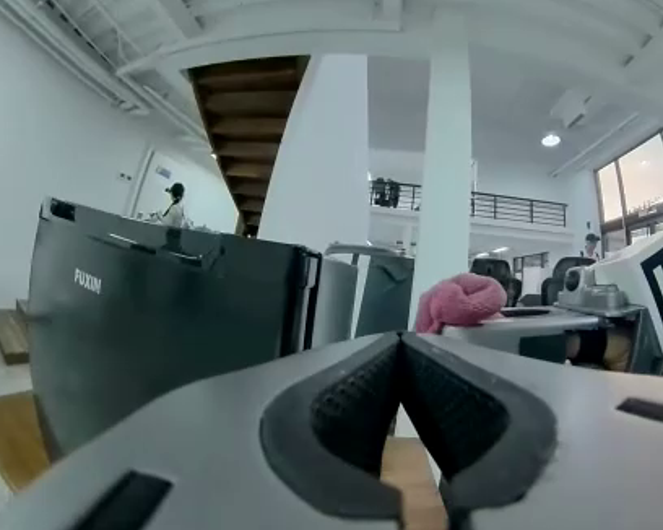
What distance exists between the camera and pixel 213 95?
86.77 inches

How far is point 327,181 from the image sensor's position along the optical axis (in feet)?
7.092

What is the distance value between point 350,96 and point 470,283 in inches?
110.46

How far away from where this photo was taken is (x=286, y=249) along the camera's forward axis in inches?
7.16

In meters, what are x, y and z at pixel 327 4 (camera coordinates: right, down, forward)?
(-0.157, -1.784, 1.158)

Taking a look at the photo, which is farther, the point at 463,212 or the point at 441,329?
the point at 463,212

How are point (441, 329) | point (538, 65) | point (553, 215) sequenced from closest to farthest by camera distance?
point (441, 329)
point (538, 65)
point (553, 215)

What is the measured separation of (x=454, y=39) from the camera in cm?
94.8

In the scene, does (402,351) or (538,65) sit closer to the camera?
(402,351)

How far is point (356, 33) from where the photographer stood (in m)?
1.167

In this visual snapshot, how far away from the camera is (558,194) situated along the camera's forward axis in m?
5.041

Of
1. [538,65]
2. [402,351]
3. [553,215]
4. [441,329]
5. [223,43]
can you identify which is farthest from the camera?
[553,215]

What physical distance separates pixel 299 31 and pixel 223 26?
75.2cm

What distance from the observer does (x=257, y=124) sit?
2332 millimetres

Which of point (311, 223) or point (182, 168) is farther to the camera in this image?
point (182, 168)

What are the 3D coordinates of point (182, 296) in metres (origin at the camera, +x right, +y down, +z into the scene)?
(-0.119, 0.028, 0.196)

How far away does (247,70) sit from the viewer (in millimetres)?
1853

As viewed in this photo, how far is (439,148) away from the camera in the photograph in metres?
0.962

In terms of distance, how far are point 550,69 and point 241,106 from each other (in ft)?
8.964

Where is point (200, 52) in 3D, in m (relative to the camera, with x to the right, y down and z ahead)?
(-1.233, -1.671, 1.571)

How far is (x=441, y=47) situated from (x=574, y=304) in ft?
5.205

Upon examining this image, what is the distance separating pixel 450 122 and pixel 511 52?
0.838m

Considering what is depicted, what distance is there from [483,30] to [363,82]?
202.2 centimetres
